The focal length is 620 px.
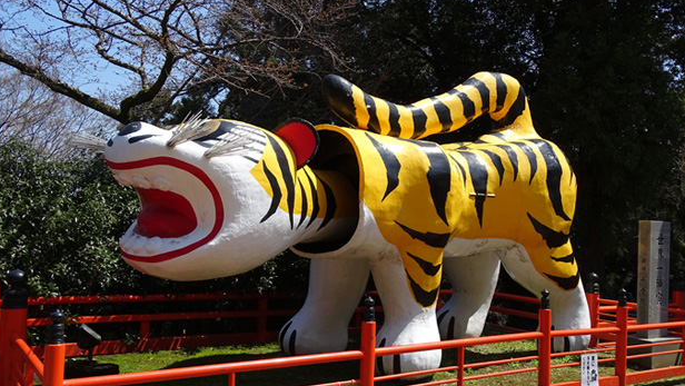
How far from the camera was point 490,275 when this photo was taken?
7589 millimetres

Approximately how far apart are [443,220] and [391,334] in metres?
1.14

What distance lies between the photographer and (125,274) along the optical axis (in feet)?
23.2

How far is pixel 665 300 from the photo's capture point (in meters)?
7.03

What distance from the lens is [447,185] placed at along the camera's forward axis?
18.8 feet

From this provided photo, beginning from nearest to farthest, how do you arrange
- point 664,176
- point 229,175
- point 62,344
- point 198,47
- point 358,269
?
1. point 62,344
2. point 229,175
3. point 358,269
4. point 198,47
5. point 664,176

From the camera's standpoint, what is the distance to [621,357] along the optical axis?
19.0 ft

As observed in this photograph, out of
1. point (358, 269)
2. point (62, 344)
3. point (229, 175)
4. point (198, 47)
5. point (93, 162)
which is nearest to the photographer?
point (62, 344)

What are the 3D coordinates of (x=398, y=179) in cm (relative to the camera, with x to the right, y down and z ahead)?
(50, -12, 548)

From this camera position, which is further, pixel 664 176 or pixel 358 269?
pixel 664 176

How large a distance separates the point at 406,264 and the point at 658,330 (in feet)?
11.7

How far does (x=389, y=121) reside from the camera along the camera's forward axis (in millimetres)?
5857

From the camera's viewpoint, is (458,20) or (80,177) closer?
(80,177)

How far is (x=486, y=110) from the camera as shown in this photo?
268 inches

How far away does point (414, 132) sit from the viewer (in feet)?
19.9

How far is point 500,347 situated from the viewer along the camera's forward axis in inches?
311

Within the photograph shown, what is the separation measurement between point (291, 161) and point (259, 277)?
11.1 ft

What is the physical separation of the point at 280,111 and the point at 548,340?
8.15m

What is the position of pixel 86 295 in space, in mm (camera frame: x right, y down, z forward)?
(-2857, 1140, 6855)

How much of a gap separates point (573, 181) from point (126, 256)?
15.8ft

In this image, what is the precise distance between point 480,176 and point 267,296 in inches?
135

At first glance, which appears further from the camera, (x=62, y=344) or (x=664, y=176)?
(x=664, y=176)

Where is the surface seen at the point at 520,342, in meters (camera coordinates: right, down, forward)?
(2.41, 2.01, 8.33)
